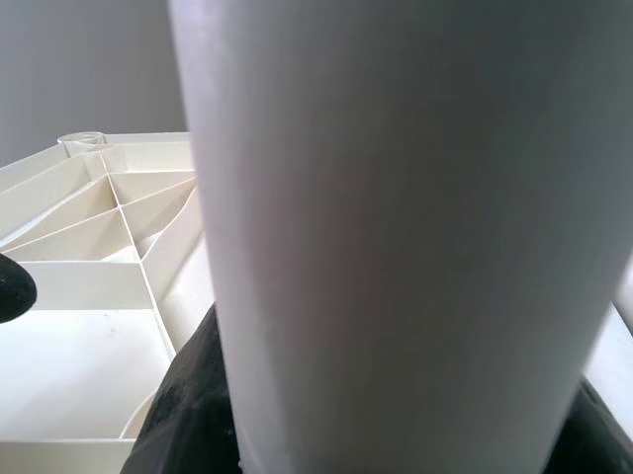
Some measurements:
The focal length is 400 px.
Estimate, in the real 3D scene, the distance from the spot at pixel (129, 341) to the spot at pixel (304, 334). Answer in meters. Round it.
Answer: 0.22
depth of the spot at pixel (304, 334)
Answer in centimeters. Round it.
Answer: 5
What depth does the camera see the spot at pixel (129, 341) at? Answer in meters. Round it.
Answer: 0.24
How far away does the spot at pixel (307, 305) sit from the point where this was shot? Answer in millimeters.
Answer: 50
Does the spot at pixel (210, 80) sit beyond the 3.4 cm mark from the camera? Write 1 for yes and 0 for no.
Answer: 1
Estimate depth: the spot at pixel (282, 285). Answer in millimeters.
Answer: 51
